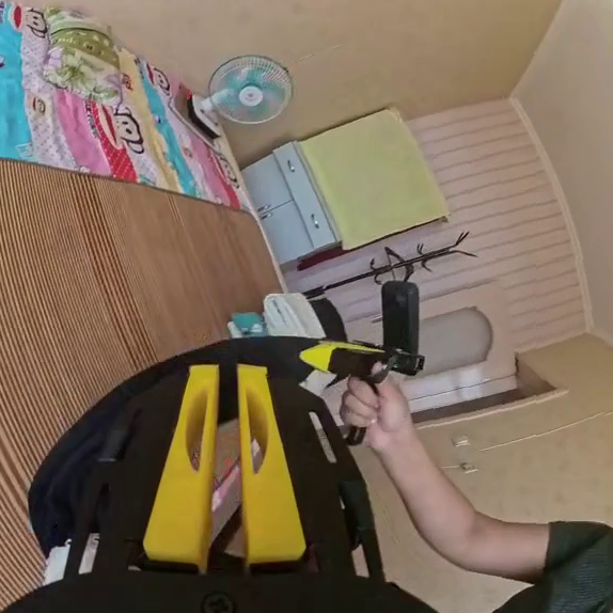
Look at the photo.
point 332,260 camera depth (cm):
262.8
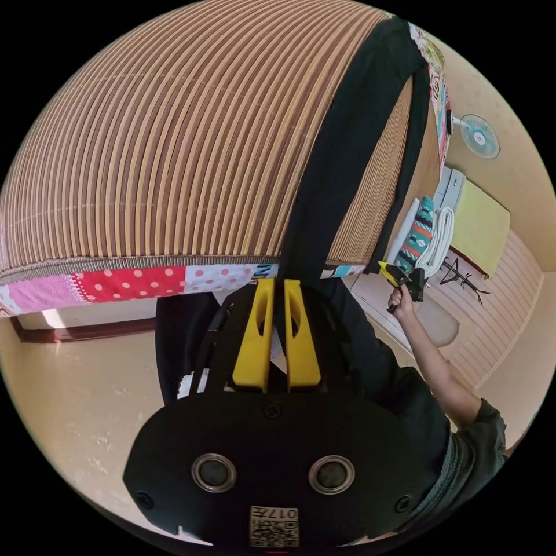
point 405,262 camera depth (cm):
59.8
